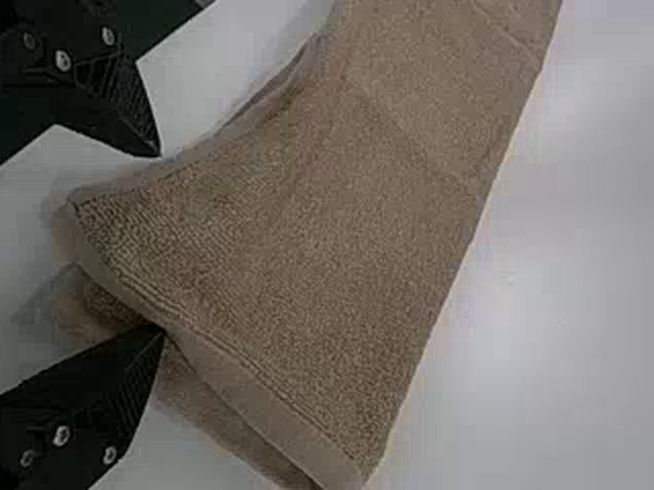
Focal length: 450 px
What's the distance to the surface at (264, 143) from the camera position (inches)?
8.4
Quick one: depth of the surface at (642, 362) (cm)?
32.5
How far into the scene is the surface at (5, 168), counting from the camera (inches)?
7.0
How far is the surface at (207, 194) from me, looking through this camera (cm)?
18.9
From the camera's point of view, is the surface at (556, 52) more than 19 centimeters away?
yes
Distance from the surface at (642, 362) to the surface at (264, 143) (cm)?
31.7
